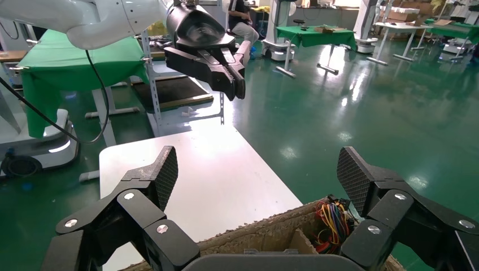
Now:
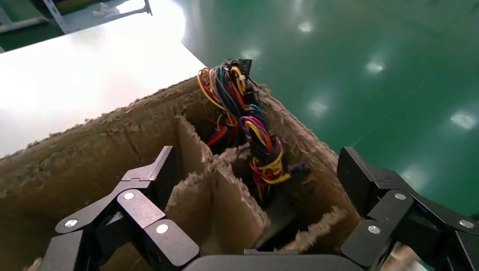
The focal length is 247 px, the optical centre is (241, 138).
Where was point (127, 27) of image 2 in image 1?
[219, 136]
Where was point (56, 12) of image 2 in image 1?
[158, 111]
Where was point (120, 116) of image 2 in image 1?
[265, 225]
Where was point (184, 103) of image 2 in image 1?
[300, 221]
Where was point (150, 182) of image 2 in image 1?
on the gripper
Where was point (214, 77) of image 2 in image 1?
[332, 212]
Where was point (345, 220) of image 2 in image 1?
out of view
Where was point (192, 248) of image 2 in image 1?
on the gripper
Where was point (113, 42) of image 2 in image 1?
[209, 146]
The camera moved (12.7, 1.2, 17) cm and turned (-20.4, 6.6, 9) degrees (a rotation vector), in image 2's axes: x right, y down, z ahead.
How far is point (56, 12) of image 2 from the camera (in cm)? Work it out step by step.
Same point in image 1: (158, 111)
Lens distortion: small
Corrected for the turn = (158, 111) rotated by (20.4, -6.6, -9) degrees = (103, 29)
Parallax in x = 103 - 56 = 47 px
Pixels from centre = 103 - 241 = -138 px
Depth = (focal length * move right - pixels from centre * move ahead) / parallax = (247 * 12.7 - (-138) * 17) / 47 = (3136.9 - (-2346)) / 47 = 5482.9 / 47 = 116.7 cm
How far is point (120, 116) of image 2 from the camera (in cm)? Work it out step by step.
Same point in image 1: (265, 225)
Lens distortion: small
Corrected for the turn = (265, 225) rotated by (20.4, -6.6, -9) degrees = (242, 131)
Parallax in x = 242 - 120 = 122 px
Pixels from centre = 242 - 241 = 1 px
Depth = (focal length * move right - pixels from centre * move ahead) / parallax = (247 * 12.7 - 1 * 17) / 122 = (3136.9 - 17) / 122 = 3119.9 / 122 = 25.6 cm
